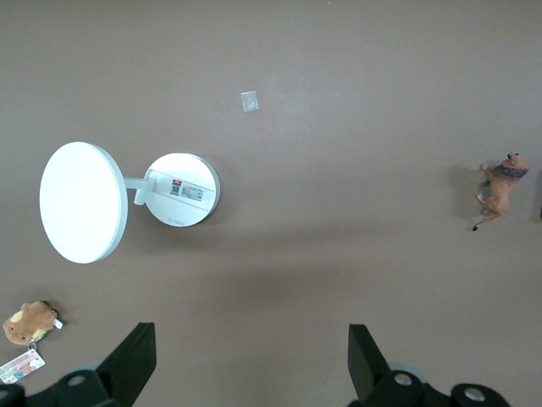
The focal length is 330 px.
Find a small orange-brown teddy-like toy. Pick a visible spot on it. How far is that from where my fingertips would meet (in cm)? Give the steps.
Where the fingertips would meet: at (253, 331), depth: about 16.4 cm
Small orange-brown teddy-like toy: at (30, 321), depth: about 55.2 cm
Ahead = object depth - fingertip depth = 55.2 - 16.4 = 38.8 cm
Right of the fingertips: about -40.3 cm
Down from the fingertips: about 13.2 cm
Total distance = sqrt(ahead^2 + right^2 + down^2) = sqrt(38.8^2 + (-40.3)^2 + 13.2^2) = 57.5 cm
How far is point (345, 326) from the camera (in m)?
0.58
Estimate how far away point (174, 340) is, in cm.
58.6
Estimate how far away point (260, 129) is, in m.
0.53
